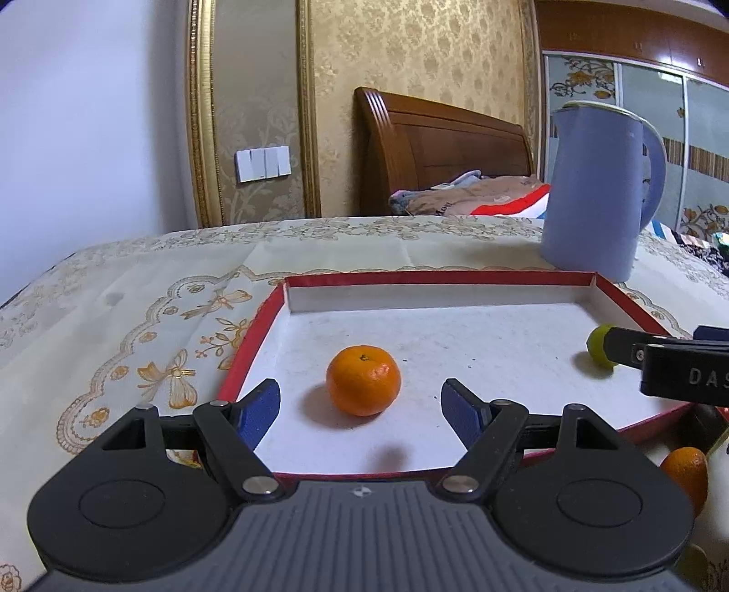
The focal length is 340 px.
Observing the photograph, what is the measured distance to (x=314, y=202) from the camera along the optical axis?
1.06m

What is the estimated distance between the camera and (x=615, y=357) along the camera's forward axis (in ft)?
0.50

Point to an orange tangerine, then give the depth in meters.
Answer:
(363,380), 0.181 meters

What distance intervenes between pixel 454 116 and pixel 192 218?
131.0 centimetres

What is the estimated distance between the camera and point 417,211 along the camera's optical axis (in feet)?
3.55

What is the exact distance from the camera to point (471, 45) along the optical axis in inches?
59.53

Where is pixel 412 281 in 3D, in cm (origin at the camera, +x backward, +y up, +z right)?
(-29.9, 2.0, 4.4)

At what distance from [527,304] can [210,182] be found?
792 mm

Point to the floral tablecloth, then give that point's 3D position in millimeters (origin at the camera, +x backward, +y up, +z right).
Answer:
(114, 318), at (-300, -16, -268)

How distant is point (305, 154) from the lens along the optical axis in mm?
977

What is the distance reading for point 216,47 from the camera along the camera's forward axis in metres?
0.65

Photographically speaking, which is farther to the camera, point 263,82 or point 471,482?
point 263,82

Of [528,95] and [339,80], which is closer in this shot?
[339,80]

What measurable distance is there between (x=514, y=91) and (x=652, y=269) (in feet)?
7.86

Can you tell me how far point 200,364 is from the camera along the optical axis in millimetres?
235

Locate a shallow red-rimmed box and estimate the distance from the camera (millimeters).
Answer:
[255, 328], 226 millimeters

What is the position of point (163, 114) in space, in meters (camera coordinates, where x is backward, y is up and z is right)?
(-0.695, 0.507, -0.528)

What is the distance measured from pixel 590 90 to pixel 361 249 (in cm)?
363.3

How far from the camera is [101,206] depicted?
0.66 meters

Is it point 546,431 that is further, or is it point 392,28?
point 392,28
